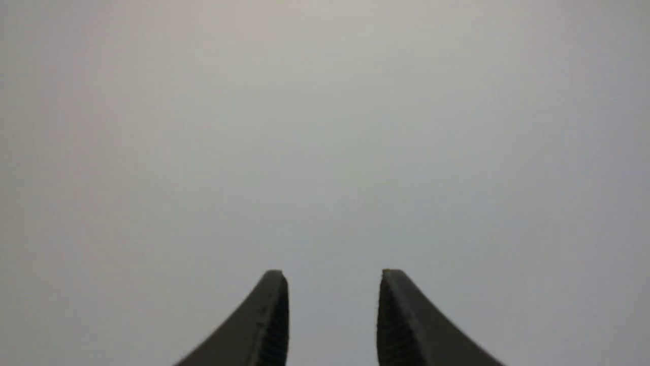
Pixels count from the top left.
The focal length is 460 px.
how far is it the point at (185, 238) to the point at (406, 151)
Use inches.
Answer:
8.1
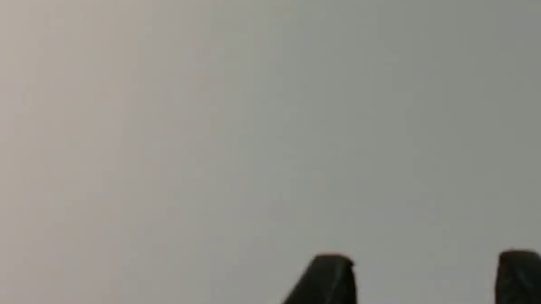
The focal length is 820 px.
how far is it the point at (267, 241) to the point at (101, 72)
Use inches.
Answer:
5.3
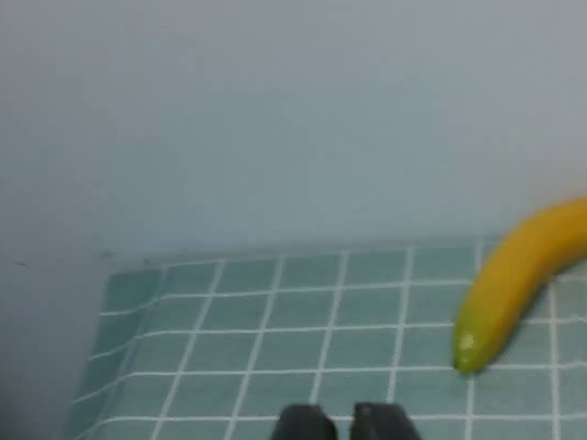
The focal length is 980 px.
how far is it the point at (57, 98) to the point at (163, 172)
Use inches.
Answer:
3.3
